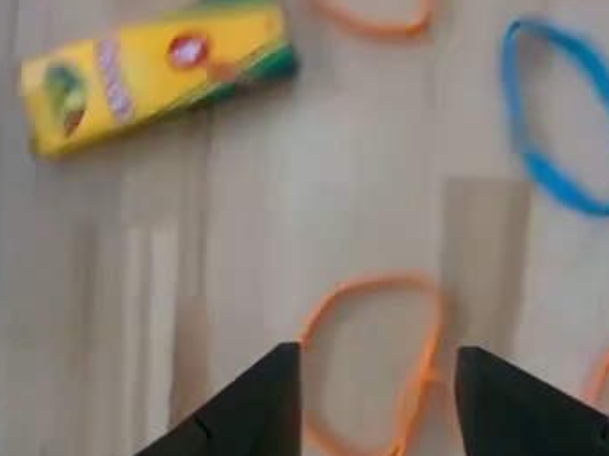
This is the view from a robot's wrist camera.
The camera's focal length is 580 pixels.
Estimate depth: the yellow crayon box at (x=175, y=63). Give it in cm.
Approximately 20.2 centimeters
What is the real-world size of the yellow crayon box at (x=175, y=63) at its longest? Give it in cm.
Approximately 9.6 centimeters
